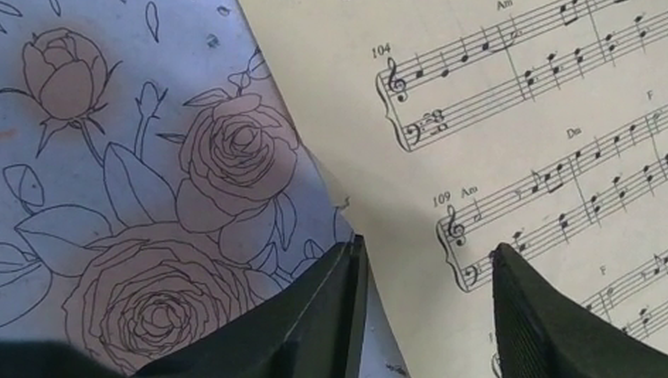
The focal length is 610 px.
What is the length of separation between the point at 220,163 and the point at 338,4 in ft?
0.157

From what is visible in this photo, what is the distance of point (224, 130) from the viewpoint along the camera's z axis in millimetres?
147

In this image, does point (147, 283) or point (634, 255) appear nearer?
point (147, 283)

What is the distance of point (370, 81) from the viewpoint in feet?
0.500

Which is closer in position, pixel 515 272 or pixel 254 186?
pixel 515 272

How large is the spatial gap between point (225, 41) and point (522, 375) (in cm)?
9.9

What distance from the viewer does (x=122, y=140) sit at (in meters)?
0.143

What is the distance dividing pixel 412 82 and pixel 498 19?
3.1 cm

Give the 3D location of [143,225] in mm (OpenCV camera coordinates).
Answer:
(-42, 8, 145)

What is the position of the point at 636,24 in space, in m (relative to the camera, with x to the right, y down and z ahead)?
(0.090, -0.049, 0.168)

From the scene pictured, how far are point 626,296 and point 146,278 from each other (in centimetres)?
13.2

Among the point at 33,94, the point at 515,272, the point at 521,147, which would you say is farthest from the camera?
the point at 521,147

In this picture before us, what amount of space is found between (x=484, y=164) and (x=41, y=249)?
0.347 feet

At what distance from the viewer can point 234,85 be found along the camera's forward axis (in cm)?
14.6

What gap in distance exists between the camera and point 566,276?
16.8cm

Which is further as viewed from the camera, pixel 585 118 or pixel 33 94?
pixel 585 118

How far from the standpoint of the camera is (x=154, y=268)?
0.146 meters

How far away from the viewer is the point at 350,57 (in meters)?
0.151

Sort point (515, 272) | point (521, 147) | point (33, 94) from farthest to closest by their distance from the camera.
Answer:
point (521, 147) → point (33, 94) → point (515, 272)

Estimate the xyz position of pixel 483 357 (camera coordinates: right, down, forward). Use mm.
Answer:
(41, 46, 164)

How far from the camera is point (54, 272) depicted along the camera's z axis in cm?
14.2

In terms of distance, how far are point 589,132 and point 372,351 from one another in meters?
0.086

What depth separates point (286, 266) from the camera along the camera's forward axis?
0.498 ft
